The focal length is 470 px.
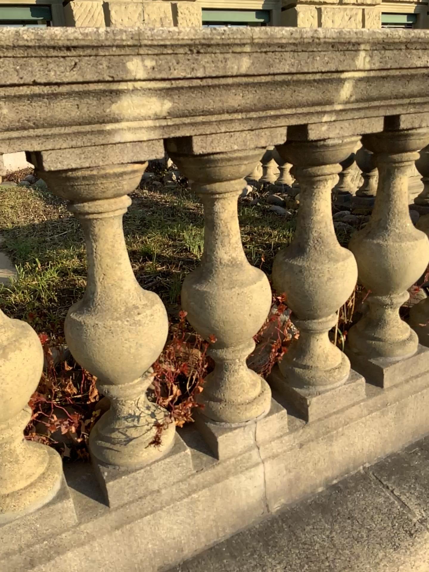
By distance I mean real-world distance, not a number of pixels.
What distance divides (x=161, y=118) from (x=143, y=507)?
2.56ft

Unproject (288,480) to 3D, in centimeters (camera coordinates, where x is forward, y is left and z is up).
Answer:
(117, -19, -50)

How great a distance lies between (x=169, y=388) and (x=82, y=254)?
0.40 m

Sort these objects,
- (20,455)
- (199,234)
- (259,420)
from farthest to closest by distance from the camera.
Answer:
(199,234) > (259,420) > (20,455)

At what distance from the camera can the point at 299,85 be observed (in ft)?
2.76

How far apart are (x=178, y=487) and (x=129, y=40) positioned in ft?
2.85

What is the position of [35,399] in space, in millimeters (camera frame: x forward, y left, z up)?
(1140, 432, -292)

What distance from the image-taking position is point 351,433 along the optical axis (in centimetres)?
127

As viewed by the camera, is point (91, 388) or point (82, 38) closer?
point (82, 38)

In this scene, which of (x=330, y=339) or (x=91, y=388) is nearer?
(x=91, y=388)

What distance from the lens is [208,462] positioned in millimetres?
1061

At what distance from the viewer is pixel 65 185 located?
2.64ft

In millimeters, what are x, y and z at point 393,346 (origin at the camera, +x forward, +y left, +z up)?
(1306, -500, -185)

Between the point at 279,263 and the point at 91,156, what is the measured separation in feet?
1.84

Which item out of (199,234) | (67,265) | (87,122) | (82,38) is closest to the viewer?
(82,38)

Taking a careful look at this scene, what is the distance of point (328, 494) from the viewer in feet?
3.89

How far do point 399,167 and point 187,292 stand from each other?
61 cm

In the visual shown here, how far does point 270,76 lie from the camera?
79 centimetres

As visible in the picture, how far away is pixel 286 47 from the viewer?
77 centimetres

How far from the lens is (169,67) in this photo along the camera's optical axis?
2.28 ft

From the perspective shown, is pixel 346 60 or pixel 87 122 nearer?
pixel 87 122

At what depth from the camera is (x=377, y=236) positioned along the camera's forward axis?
1.22 metres

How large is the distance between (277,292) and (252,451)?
1.34 feet
